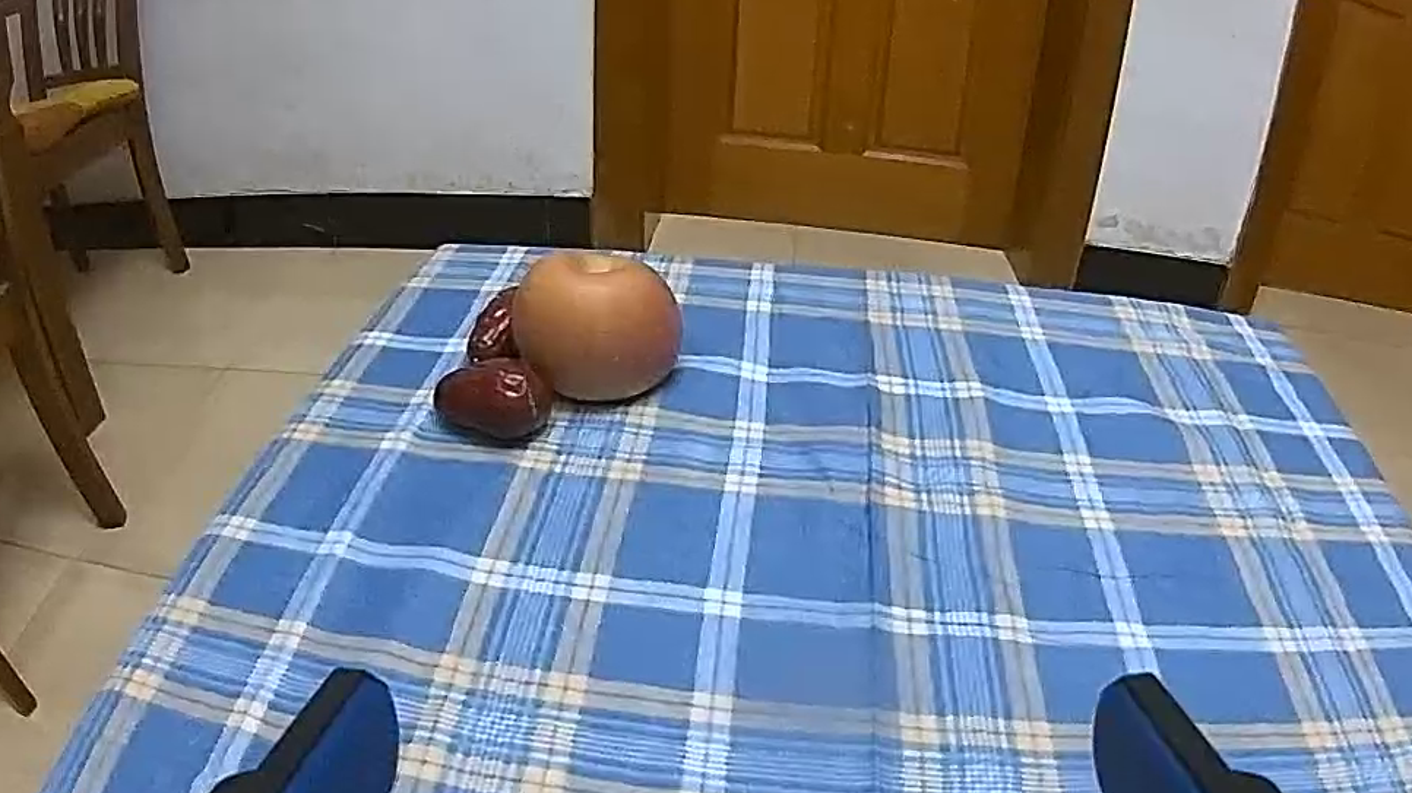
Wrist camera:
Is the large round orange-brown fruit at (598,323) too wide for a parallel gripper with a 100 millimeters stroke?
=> no
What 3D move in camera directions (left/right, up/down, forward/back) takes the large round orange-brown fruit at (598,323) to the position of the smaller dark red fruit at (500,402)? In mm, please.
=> left by 41, then down by 34, then back by 8
